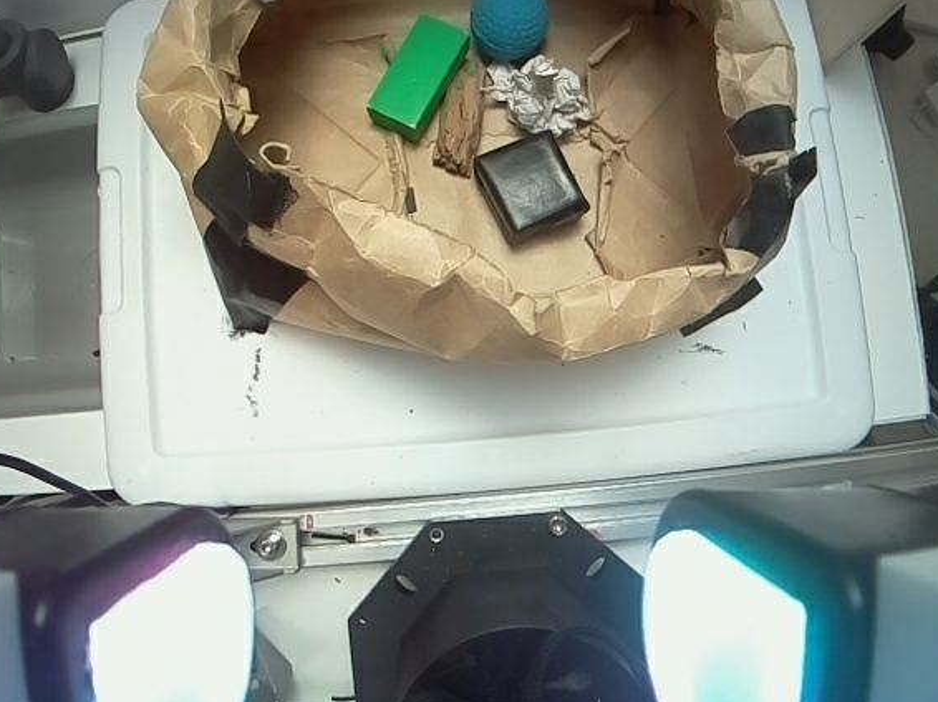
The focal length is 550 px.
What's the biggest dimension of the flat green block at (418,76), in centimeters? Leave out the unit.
6.5
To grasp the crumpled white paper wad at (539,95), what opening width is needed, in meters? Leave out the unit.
0.042
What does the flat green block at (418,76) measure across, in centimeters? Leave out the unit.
3.3
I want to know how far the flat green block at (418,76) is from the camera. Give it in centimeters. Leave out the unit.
28.5
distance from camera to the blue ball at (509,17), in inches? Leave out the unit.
11.0
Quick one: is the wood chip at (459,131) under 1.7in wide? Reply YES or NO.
YES
